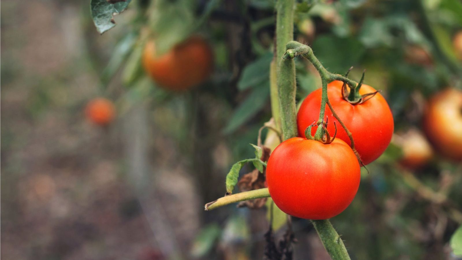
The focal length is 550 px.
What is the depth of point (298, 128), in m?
0.381
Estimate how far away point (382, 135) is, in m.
0.368
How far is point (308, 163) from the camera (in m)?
0.340
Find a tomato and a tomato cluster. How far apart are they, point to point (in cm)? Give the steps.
Tomato: at (355, 119), depth ≈ 36.3 cm
Tomato cluster: at (328, 161), depth ≈ 33.9 cm
Offset across the image ≈ 3.5 cm
Depth offset = 36.3 − 33.9 = 2.4 cm
Distance = √(offset across the image² + depth offset²) = √(3.5² + 2.4²) = 4.2 cm
